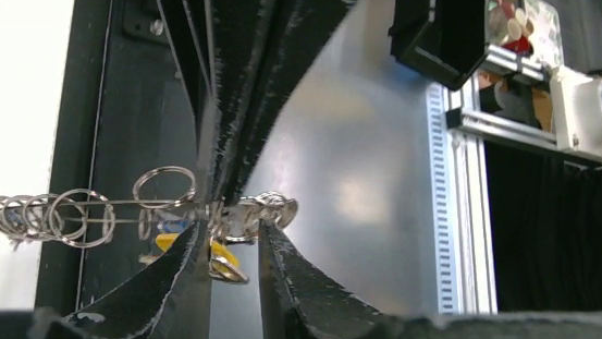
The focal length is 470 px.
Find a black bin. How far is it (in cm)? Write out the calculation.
Location: (457, 15)
Edges: (395, 8), (485, 18)
Size in the image = √((485 - 395)² + (18 - 8)²) = 91 px
True size ≈ 13.0 cm
Depth = focal length · true size / size in the image = 470 · 13.0 / 91 = 67.1 cm
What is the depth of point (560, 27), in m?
2.660
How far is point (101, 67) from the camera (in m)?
0.466
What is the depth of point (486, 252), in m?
0.693
